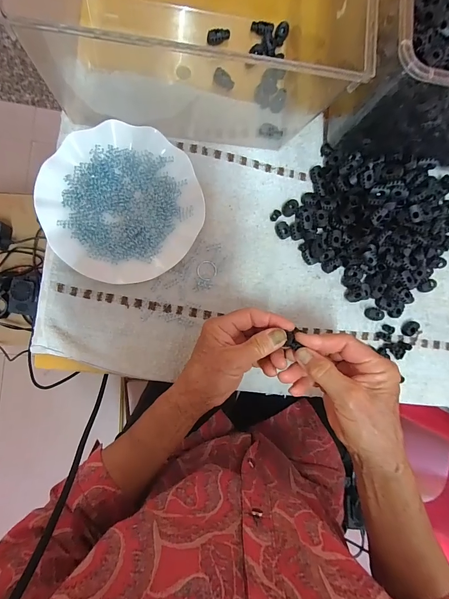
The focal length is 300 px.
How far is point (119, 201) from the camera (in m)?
0.340
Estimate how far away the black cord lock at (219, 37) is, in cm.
38.2
